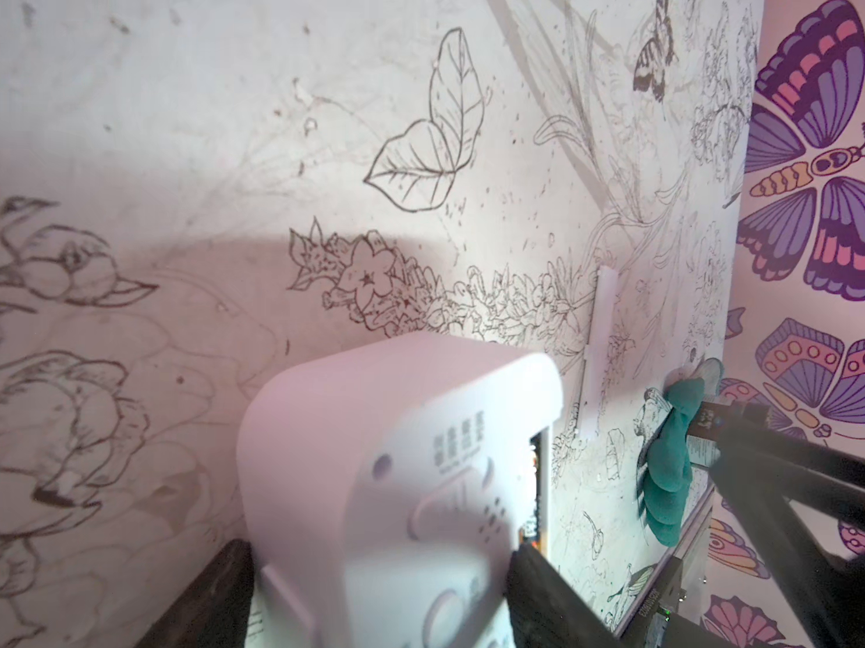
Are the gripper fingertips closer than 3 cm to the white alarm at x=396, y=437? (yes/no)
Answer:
no
